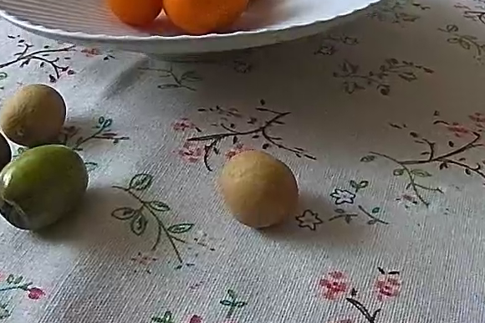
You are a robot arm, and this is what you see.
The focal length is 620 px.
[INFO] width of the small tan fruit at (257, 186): 2.4 cm
